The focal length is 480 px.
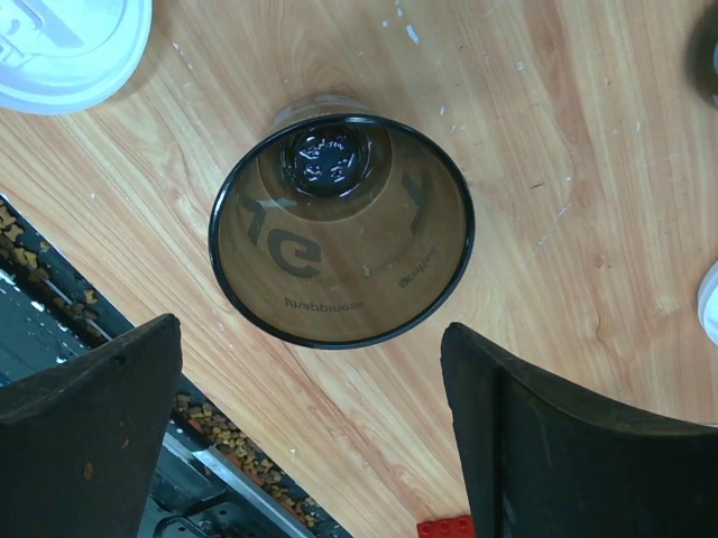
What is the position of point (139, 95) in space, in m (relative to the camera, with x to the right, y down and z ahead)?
(-0.100, -0.079, 0.212)

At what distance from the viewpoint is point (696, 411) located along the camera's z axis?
391 mm

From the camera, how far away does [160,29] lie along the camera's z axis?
7.86 inches

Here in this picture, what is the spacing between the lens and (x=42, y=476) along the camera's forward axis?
0.244ft

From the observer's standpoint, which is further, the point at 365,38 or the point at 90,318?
the point at 90,318

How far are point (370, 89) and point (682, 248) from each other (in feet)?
0.708

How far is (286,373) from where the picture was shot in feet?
1.035

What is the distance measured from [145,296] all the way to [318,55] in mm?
163

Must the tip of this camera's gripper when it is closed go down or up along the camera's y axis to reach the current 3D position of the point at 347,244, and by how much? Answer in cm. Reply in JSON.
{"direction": "up", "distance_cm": 2.8}

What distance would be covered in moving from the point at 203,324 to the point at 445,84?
18.9cm

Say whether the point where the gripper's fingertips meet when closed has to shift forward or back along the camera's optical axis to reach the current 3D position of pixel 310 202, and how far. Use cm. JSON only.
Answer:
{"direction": "forward", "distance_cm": 9.7}

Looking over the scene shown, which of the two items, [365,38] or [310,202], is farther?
[310,202]

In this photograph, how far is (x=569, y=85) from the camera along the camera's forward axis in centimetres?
23.7

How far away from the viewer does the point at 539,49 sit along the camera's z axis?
226mm

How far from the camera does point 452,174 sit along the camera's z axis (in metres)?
0.153

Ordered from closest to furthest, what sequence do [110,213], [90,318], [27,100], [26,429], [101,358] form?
[26,429]
[101,358]
[27,100]
[110,213]
[90,318]

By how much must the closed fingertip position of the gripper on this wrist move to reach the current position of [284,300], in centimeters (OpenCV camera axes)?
(-1.4, -0.5, 3.7)

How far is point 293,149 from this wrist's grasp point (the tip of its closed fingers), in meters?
0.111

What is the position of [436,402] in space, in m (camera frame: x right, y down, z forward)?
(0.055, 0.096, 0.349)

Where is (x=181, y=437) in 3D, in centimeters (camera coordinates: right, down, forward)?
(-12.7, 12.0, 33.6)

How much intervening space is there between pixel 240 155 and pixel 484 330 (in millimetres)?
187

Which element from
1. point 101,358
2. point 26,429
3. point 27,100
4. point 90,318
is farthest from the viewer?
point 90,318

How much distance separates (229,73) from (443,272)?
0.131 meters

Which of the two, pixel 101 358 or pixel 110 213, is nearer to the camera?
pixel 101 358

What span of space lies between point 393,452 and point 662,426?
0.330m

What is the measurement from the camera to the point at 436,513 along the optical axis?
42.6 cm

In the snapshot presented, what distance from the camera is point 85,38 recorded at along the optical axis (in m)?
0.192
